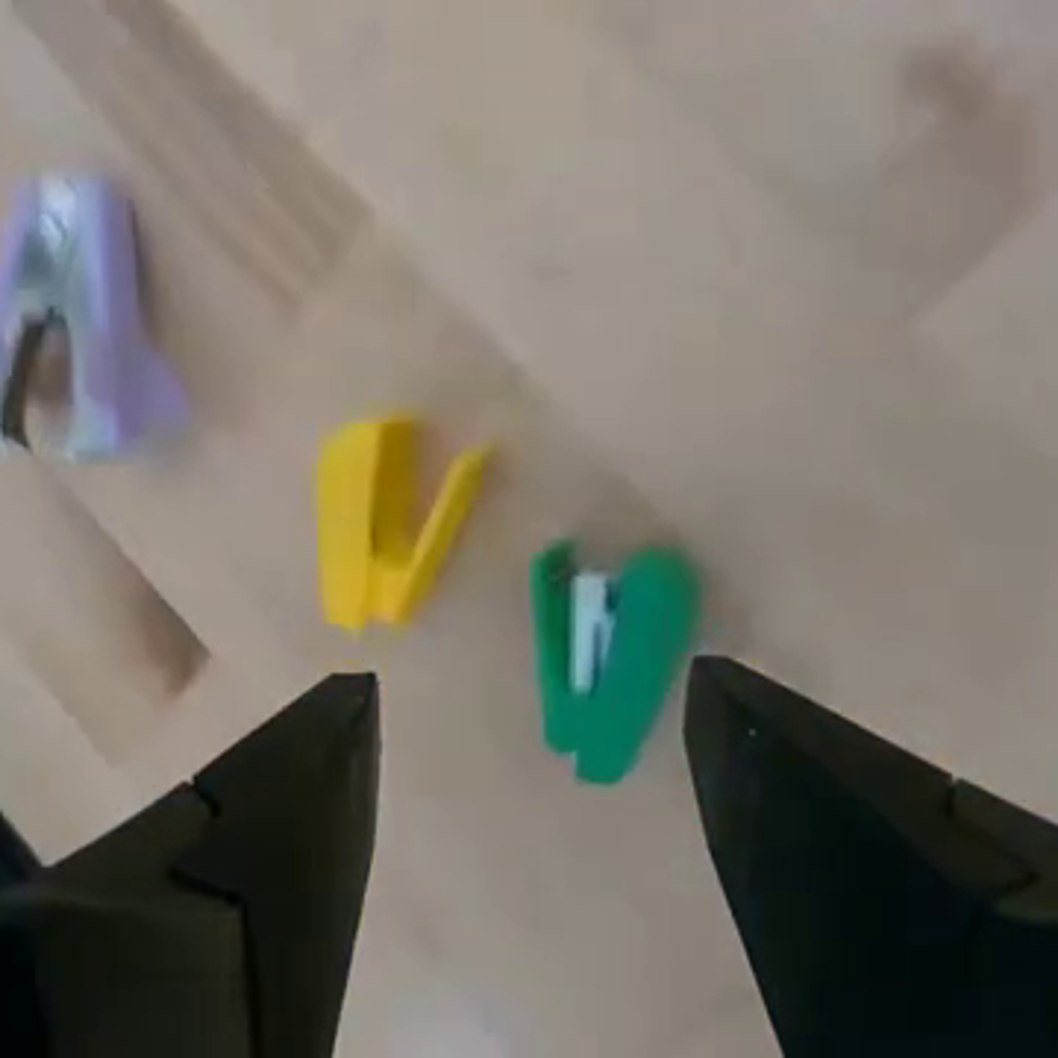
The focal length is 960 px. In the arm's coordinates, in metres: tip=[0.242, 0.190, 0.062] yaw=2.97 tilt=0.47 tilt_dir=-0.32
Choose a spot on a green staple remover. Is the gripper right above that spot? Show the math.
Green staple remover: at (612, 662)
Where the gripper would land: (646, 573)
Gap right in the image ≈ -0.004 m
Gap up in the image ≈ -0.015 m
Image right, in the arm's axes = (cos(yaw), sin(yaw)) = (cos(2.97), sin(2.97)) = (-0.985, 0.171)
Image up, in the arm's axes = (-sin(yaw), cos(yaw)) = (-0.171, -0.985)
Move = gap right × image right + gap up × image up = -0.004 × (-0.985, 0.171) + (-0.015) × (-0.171, -0.985) = (0.007, 0.014) m
Goal = tip + move = (0.242, 0.190) + (0.007, 0.014) = (0.249, 0.204) m
Length of the move = √(0.007² + 0.014²) = 0.016 m
Lined up (within 0.02 m)? 0.016 < 0.02, so yes
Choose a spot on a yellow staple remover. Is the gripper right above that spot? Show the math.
Yellow staple remover: at (386, 527)
Where the gripper would land: (646, 573)
Gap right in the image ≈ -0.046 m
Gap up in the image ≈ 0.002 m
Image right, in the arm's axes = (cos(yaw), sin(yaw)) = (cos(2.97), sin(2.97)) = (-0.985, 0.171)
Image up, in the arm's axes = (-sin(yaw), cos(yaw)) = (-0.171, -0.985)
Move = gap right × image right + gap up × image up = -0.046 × (-0.985, 0.171) + 0.002 × (-0.171, -0.985) = (0.045, -0.010) m
Goal = tip + move = (0.242, 0.190) + (0.045, -0.010) = (0.287, 0.180) m
Length of the move = √(0.045² + (-0.010)²) = 0.046 m
Lined up (within 0.02 m)? 0.046 ≥ 0.02, so no
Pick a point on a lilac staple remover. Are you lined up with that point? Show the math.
Lilac staple remover: at (107, 295)
Where the gripper would land: (646, 573)
Gap right in the image ≈ -0.104 m
Gap up in the image ≈ 0.041 m
Image right, in the arm's axes = (cos(yaw), sin(yaw)) = (cos(2.97), sin(2.97)) = (-0.985, 0.171)
Image up, in the arm's axes = (-sin(yaw), cos(yaw)) = (-0.171, -0.985)
Move = gap right × image right + gap up × image up = -0.104 × (-0.985, 0.171) + 0.041 × (-0.171, -0.985) = (0.095, -0.058) m
Goal = tip + move = (0.242, 0.190) + (0.095, -0.058) = (0.337, 0.132) m
Length of the move = √(0.095² + (-0.058)²) = 0.111 m
Lined up (within 0.02 m)? 0.111 ≥ 0.02, so no
